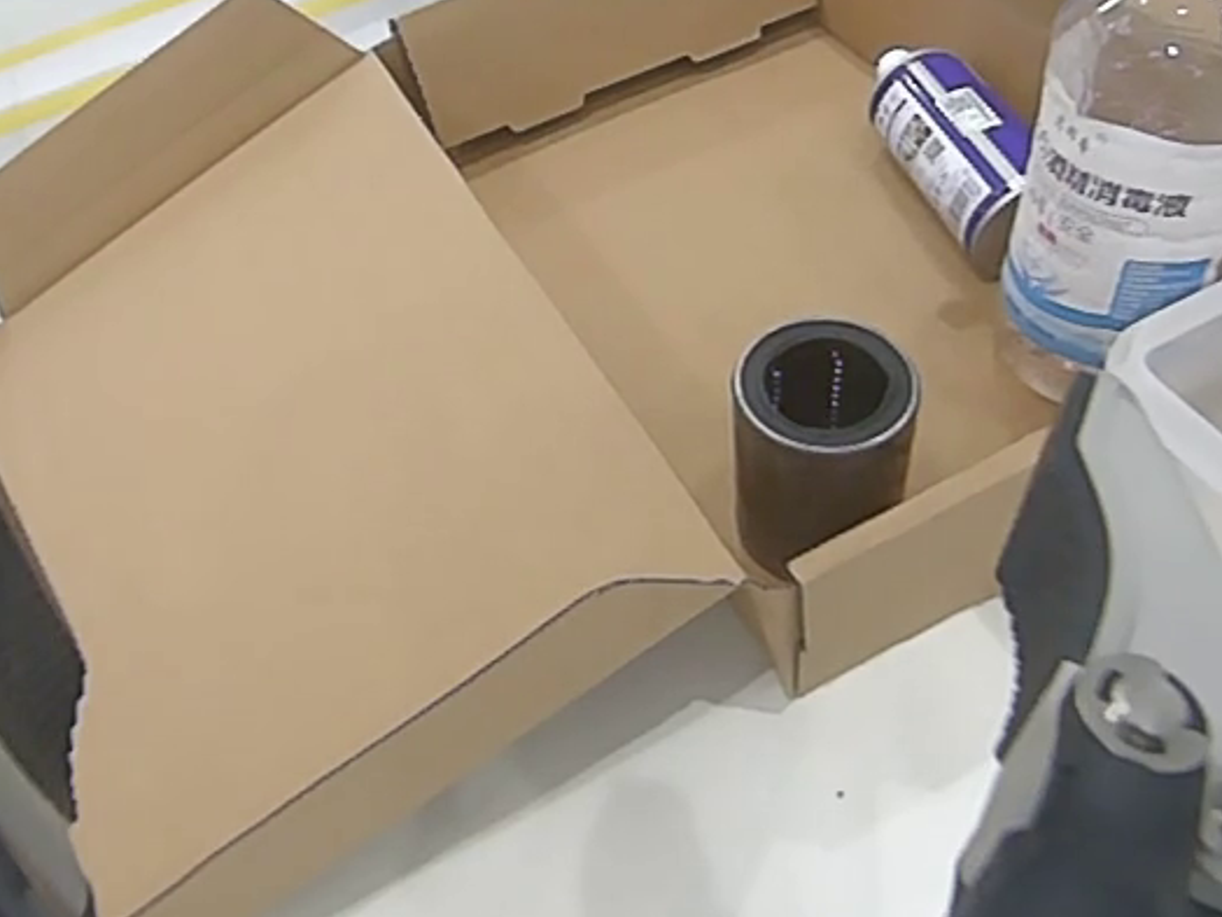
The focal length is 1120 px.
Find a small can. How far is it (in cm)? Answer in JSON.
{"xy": [940, 136], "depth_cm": 42.1}
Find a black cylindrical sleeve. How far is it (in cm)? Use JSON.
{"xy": [822, 432], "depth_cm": 29.9}
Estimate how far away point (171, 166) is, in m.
0.493
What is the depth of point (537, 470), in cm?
32.4
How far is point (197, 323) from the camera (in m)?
0.433
